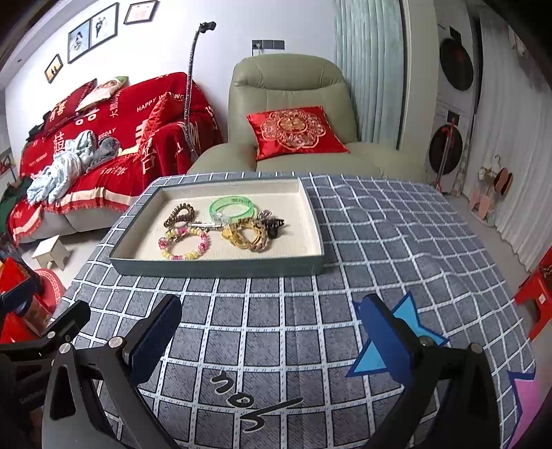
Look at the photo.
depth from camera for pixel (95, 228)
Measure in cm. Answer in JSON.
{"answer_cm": 101.8}
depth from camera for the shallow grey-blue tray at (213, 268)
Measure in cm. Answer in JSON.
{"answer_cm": 23.7}
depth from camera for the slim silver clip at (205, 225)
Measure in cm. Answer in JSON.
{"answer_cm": 31.8}
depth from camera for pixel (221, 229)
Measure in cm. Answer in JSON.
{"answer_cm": 32.0}
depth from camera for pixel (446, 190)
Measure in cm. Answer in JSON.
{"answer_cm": 153.6}
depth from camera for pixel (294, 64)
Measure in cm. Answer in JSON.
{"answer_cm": 97.1}
